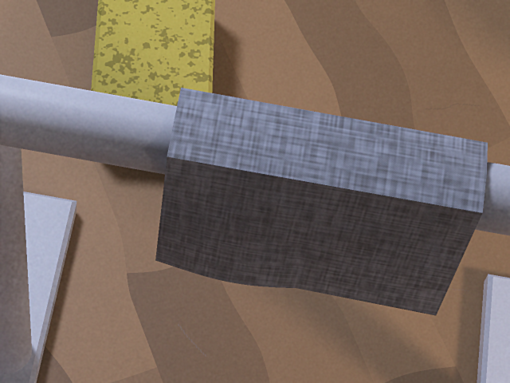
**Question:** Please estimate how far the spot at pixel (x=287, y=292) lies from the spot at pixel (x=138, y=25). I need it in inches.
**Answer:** approx. 5.7 inches

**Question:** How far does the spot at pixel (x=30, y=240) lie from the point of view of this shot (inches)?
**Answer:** approx. 26.6 inches

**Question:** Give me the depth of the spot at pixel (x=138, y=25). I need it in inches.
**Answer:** approx. 27.9 inches

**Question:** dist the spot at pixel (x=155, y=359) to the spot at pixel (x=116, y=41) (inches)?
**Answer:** approx. 6.0 inches

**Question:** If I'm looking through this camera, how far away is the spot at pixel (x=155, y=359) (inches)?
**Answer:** approx. 26.2 inches

